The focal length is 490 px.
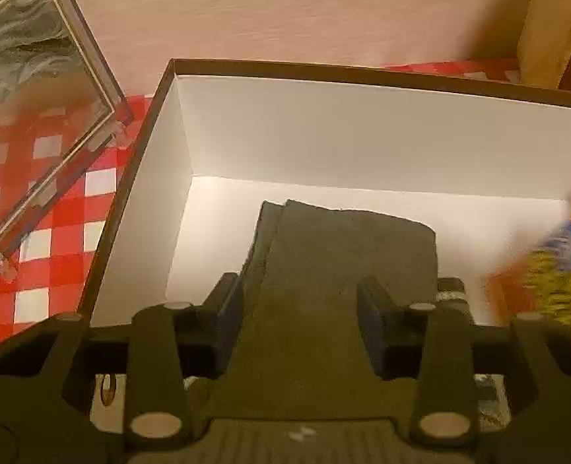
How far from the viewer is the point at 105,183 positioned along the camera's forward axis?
39.7cm

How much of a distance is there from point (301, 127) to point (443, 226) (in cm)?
13.6

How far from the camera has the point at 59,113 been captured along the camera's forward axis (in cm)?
36.4

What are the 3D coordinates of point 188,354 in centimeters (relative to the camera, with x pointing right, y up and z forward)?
(-2.0, -2.5, 9.7)

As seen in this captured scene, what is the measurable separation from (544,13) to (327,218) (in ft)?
0.911

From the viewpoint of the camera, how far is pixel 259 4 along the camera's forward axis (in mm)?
421

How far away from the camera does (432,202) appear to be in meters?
0.385

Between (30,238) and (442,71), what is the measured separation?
0.440 meters

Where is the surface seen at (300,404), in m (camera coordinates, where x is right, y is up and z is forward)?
(0.008, -0.102, 0.280)

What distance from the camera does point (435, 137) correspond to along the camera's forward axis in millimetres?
339

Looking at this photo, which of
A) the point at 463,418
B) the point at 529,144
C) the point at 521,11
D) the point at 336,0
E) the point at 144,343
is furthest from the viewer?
the point at 521,11

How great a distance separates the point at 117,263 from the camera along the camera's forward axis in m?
0.242

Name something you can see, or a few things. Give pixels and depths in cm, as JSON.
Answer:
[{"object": "dark folded cloth", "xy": [350, 254], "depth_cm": 33.9}, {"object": "white box", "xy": [383, 135], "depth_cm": 34.2}]

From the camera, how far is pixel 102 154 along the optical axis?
414 millimetres

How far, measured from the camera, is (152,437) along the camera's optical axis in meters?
0.062

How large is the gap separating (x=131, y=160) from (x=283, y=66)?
0.383ft

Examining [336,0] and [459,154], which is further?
[336,0]

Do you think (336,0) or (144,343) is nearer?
(144,343)
